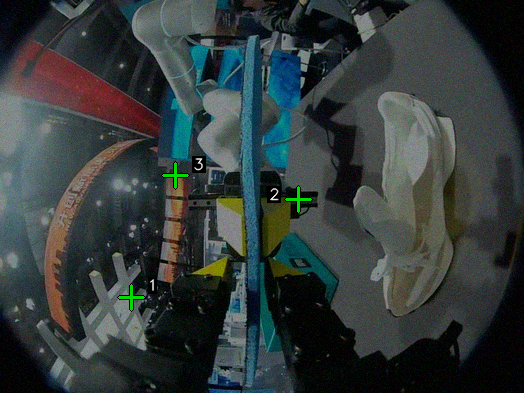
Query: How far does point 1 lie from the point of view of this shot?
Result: Its depth is about 12.4 feet.
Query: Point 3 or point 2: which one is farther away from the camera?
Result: My answer is point 3.
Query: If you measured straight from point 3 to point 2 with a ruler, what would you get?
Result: About 21.8 feet apart.
